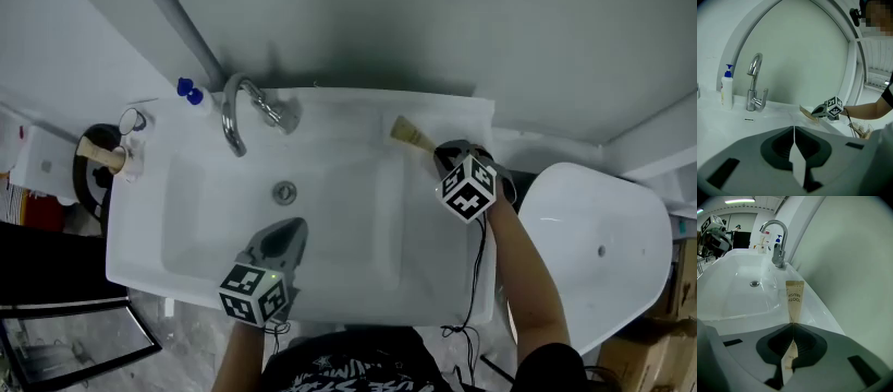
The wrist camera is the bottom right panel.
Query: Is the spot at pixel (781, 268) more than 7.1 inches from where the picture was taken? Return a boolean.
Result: True
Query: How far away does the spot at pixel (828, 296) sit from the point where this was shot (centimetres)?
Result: 29.7 centimetres.
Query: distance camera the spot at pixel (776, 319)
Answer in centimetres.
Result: 15.8 centimetres.
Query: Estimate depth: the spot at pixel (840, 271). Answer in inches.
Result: 9.3 inches.
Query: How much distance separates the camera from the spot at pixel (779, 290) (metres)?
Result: 0.240 metres.
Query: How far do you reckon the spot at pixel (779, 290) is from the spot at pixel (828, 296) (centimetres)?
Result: 26.2 centimetres.
